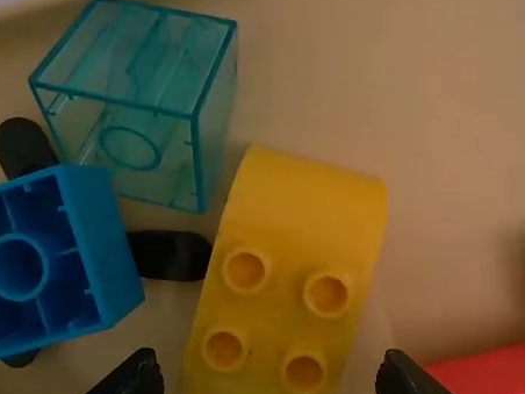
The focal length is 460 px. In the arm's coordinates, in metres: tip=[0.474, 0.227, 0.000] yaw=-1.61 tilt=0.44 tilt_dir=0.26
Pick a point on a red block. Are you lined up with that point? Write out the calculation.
Red block: pixel (517, 393)
Spot straight below the gripper: (267, 374)
Gap right in the picture ≈ 0.050 m
Gap up in the picture ≈ -0.002 m
Picture right, in the arm's axes = (cos(yaw), sin(yaw)) = (cos(-1.61), sin(-1.61)) = (-0.039, -0.999)
Picture up, in the arm's axes = (-sin(yaw), cos(yaw)) = (0.999, -0.039)
Move = gap right × picture right + gap up × picture up = 0.050 × (-0.039, -0.999) + (-0.002) × (0.999, -0.039) = (-0.004, -0.050) m
Goal = tip + move = (0.474, 0.227) + (-0.004, -0.050) = (0.470, 0.177) m
Length of the move = √((-0.004)² + (-0.050)²) = 0.050 m
Lined up (within 0.02 m)? 0.050 ≥ 0.02, so no
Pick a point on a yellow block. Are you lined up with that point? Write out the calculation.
Yellow block: pixel (273, 312)
Spot straight below the gripper: (267, 374)
Gap right in the picture ≈ 0.002 m
Gap up in the picture ≈ 0.014 m
Picture right, in the arm's axes = (cos(yaw), sin(yaw)) = (cos(-1.61), sin(-1.61)) = (-0.039, -0.999)
Picture up, in the arm's axes = (-sin(yaw), cos(yaw)) = (0.999, -0.039)
Move = gap right × picture right + gap up × picture up = 0.002 × (-0.039, -0.999) + 0.014 × (0.999, -0.039) = (0.014, -0.003) m
Goal = tip + move = (0.474, 0.227) + (0.014, -0.003) = (0.488, 0.224) m
Length of the move = √(0.014² + (-0.003)²) = 0.014 m
Lined up (within 0.02 m)? 0.014 < 0.02, so yes
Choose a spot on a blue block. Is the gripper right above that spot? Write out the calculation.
Blue block: pixel (40, 264)
Spot straight below the gripper: (267, 374)
Gap right in the picture ≈ -0.045 m
Gap up in the picture ≈ 0.023 m
Picture right, in the arm's axes = (cos(yaw), sin(yaw)) = (cos(-1.61), sin(-1.61)) = (-0.039, -0.999)
Picture up, in the arm's axes = (-sin(yaw), cos(yaw)) = (0.999, -0.039)
Move = gap right × picture right + gap up × picture up = -0.045 × (-0.039, -0.999) + 0.023 × (0.999, -0.039) = (0.025, 0.044) m
Goal = tip + move = (0.474, 0.227) + (0.025, 0.044) = (0.499, 0.271) m
Length of the move = √(0.025² + 0.044²) = 0.051 m
Lined up (within 0.02 m)? 0.051 ≥ 0.02, so no
